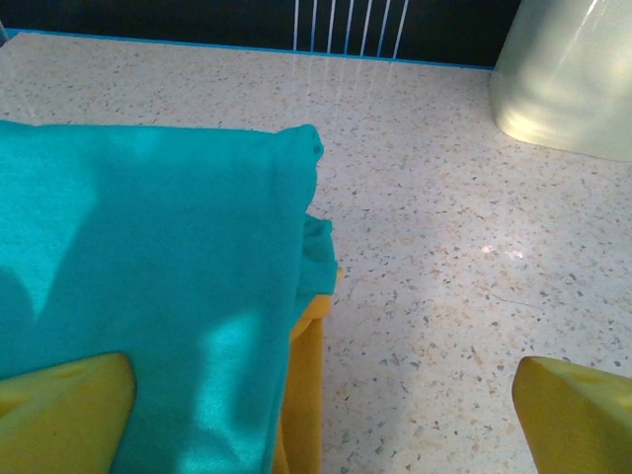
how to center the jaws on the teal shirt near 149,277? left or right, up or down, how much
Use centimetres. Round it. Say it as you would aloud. Four centimetres left / two centimetres up
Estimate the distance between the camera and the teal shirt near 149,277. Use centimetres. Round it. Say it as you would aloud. Nine centimetres
